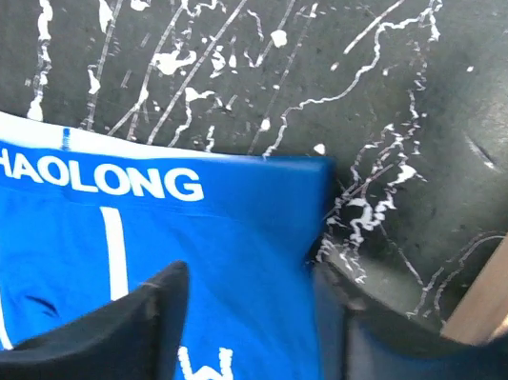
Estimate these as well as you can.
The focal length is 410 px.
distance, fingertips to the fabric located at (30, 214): 169 mm
